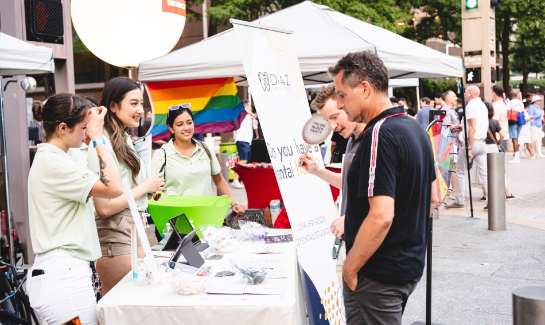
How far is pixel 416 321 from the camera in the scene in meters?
4.35

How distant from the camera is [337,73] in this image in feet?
7.76

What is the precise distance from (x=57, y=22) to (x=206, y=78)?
2277mm

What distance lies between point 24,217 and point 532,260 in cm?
610

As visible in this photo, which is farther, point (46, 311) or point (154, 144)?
point (154, 144)

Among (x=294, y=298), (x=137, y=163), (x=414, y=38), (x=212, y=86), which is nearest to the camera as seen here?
(x=294, y=298)

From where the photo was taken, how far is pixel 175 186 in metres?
4.36

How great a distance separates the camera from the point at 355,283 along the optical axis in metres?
2.29

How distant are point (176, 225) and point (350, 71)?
162 cm

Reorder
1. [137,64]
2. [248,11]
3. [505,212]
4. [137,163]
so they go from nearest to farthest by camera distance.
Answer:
[137,163] < [137,64] < [505,212] < [248,11]

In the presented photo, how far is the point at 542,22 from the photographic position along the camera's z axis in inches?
962

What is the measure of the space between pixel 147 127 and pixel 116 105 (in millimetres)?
7613

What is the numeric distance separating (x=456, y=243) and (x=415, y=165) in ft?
17.3

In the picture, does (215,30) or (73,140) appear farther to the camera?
(215,30)

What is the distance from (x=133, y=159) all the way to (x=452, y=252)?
466 centimetres

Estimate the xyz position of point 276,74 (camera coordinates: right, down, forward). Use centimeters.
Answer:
(2, -58, 351)

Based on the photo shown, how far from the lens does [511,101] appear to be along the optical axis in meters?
16.7

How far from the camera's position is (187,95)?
6.62 meters

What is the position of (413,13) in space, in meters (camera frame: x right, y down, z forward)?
(5.77, -6.10, 21.83)

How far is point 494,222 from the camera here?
24.8 ft

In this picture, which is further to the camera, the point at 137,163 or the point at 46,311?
the point at 137,163

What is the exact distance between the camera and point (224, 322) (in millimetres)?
2410

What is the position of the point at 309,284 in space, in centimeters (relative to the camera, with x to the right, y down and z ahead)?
(24, 78, 341)
